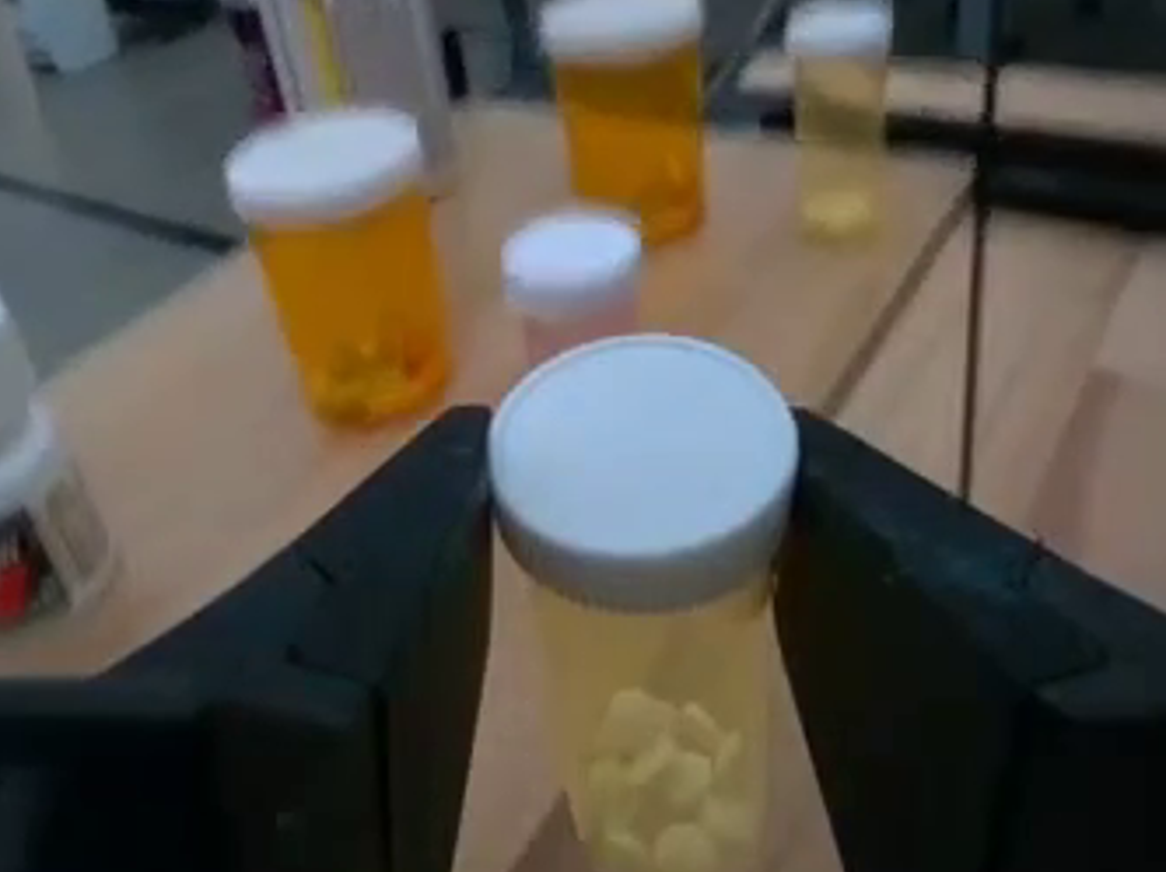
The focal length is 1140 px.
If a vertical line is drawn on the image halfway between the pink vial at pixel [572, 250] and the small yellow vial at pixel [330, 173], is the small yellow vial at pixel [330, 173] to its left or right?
left
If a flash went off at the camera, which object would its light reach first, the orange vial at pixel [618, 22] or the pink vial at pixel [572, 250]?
the pink vial
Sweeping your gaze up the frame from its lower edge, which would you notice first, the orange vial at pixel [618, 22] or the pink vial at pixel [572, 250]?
the pink vial
